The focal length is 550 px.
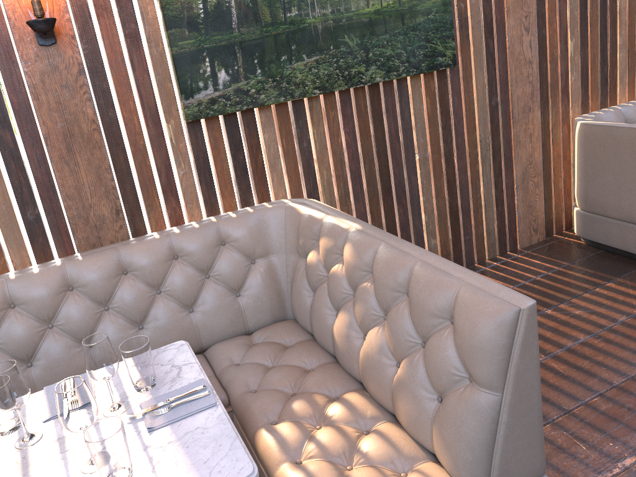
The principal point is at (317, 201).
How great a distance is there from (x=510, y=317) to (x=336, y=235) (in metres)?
0.99

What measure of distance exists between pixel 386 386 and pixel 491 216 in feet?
6.72

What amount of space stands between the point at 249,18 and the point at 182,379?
1755mm

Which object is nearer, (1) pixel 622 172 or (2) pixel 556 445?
(2) pixel 556 445

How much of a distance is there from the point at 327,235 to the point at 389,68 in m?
1.17

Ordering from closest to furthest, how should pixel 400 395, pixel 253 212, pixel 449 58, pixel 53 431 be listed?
pixel 53 431 < pixel 400 395 < pixel 253 212 < pixel 449 58

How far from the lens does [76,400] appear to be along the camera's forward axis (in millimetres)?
1352

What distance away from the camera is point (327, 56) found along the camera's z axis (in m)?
2.92

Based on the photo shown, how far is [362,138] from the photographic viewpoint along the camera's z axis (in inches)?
125

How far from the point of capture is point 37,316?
2.40 metres

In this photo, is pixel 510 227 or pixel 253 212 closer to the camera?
pixel 253 212

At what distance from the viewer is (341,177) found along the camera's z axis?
10.4 feet

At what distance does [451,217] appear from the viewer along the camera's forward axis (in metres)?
3.58

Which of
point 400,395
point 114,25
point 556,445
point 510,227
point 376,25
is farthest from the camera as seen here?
point 510,227

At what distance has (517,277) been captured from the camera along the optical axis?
11.5 feet

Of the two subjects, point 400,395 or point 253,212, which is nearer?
point 400,395

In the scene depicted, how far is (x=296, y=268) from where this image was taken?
2.73m

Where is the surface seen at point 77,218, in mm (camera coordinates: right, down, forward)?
(-1140, 80, 2609)

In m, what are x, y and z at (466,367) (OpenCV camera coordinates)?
(0.44, 0.49, 1.63)

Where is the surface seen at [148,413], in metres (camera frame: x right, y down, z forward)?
(-0.49, 0.61, 1.58)

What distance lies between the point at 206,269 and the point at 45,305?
28.1 inches

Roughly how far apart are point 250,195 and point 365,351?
1.19m

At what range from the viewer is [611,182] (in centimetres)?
346
